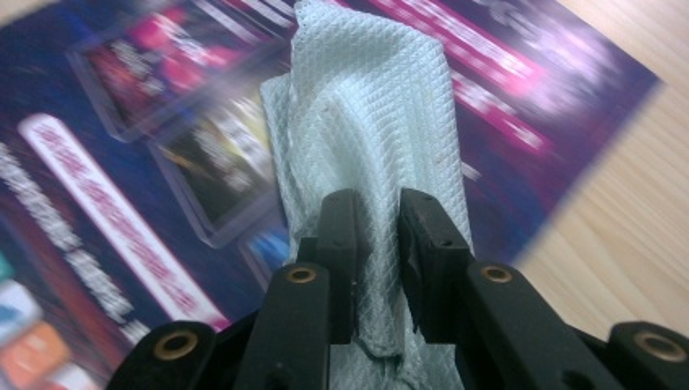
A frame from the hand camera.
The surface at x=36, y=18 or the surface at x=67, y=207: which one is farther away from the camera?
(a) the surface at x=67, y=207 (b) the surface at x=36, y=18
Answer: (b)
Can you tell how much farther the camera is from the surface at x=546, y=112 than from the surface at x=363, y=236?
(a) 5.4 centimeters (b) 3.3 centimeters
Answer: (a)
Find the depth of the surface at x=189, y=82.
(a) 3.0 centimeters (b) 12.7 centimeters (c) 6.1 centimeters
Answer: (b)
How far off is the surface at x=363, y=236 from the surface at x=546, y=112?
(a) 28.0 centimeters (b) 17.3 centimeters (c) 10.6 centimeters
Answer: (c)
Quick one: depth of the surface at x=572, y=62?
(a) 9.7 centimeters (b) 16.0 centimeters (c) 3.5 centimeters (d) 5.8 centimeters
Answer: (b)
